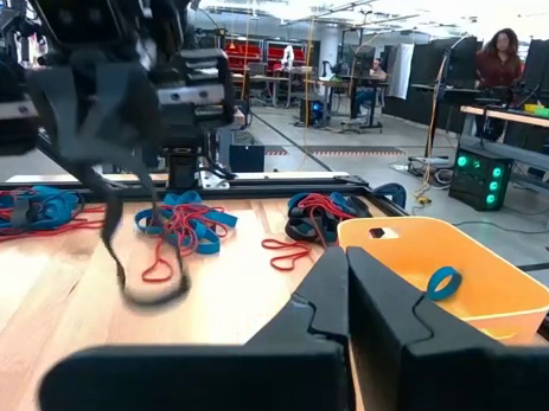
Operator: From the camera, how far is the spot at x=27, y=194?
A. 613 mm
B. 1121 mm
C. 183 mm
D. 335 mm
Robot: A
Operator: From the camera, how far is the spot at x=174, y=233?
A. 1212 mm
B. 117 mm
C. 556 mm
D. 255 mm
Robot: C
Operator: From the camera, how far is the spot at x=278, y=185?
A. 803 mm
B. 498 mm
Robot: A
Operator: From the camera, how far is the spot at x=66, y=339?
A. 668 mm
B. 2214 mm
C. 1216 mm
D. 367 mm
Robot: D
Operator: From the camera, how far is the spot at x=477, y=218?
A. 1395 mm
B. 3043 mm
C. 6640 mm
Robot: B
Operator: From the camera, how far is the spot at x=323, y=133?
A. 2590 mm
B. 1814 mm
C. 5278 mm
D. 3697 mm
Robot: C
